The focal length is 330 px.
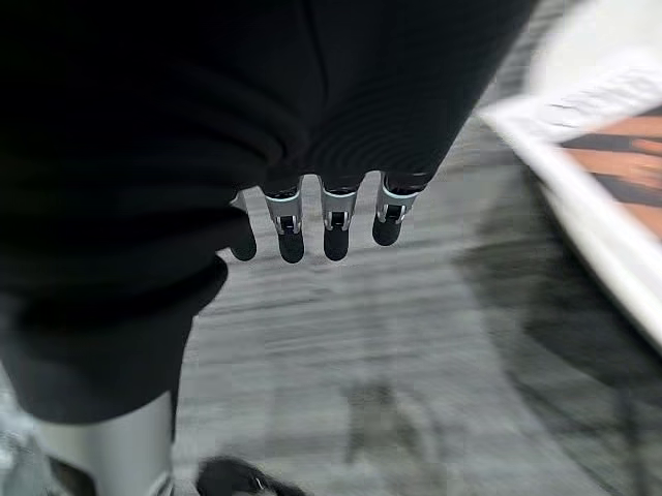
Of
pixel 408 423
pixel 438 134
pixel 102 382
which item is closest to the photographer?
pixel 102 382

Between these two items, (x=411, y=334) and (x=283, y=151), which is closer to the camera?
(x=283, y=151)

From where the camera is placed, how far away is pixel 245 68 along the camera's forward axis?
0.047 meters

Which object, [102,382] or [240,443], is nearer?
[102,382]

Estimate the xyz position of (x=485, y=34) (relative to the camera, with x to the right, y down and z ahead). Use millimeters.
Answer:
(28, -38, 54)

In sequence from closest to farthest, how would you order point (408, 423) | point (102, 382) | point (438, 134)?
point (102, 382) → point (438, 134) → point (408, 423)

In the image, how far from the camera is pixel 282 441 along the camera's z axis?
21.41 inches

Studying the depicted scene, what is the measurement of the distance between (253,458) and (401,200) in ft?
1.791

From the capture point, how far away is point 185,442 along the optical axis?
0.573 metres

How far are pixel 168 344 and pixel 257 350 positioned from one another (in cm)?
55.4

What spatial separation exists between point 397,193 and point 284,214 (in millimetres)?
54

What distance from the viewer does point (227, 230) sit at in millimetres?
68

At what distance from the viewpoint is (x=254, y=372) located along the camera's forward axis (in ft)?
1.919

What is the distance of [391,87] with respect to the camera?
6.1 centimetres

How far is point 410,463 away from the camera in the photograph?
50.7cm

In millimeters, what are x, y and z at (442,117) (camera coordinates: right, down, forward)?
(28, -32, 72)

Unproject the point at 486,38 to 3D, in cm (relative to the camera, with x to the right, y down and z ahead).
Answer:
(2.9, -3.8, 5.5)

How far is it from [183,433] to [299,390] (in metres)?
0.221

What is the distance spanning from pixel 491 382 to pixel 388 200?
0.496 meters

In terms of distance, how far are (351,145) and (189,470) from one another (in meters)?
0.654

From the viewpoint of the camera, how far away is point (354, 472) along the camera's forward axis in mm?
515

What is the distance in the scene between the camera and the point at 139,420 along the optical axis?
0.221ft

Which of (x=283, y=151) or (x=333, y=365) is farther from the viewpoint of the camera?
(x=333, y=365)
